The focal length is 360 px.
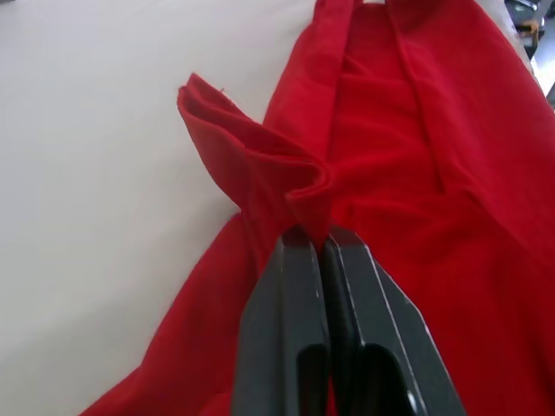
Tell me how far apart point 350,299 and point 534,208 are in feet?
0.42

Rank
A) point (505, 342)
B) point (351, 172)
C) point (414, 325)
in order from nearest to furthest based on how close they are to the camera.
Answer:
point (414, 325) < point (505, 342) < point (351, 172)

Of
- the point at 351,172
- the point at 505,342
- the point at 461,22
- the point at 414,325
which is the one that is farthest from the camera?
the point at 461,22

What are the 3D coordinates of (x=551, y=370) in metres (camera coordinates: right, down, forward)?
(0.083, 0.049, 0.107)

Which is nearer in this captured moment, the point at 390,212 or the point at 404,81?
the point at 390,212

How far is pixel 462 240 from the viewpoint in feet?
0.45

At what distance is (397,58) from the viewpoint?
22.9cm

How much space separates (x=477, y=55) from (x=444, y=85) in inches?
1.40

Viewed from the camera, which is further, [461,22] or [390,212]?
[461,22]

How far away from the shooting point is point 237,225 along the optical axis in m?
0.15

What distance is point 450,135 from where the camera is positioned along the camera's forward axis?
0.17 m

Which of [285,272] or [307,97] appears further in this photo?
[307,97]

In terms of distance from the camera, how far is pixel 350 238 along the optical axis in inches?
3.06

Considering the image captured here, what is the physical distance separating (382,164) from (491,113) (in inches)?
2.94

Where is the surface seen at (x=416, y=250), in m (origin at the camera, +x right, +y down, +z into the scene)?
(0.054, 0.017, 0.138)

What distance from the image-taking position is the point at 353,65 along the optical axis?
224 mm

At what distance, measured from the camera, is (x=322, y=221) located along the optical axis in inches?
3.25

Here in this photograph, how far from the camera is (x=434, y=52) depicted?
0.23m

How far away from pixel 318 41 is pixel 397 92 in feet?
0.21

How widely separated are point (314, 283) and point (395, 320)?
0.050 ft

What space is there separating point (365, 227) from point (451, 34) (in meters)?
0.17

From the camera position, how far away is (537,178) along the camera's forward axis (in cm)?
15.8

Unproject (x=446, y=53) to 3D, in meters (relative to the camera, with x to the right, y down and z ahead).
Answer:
(0.108, -0.099, 0.226)
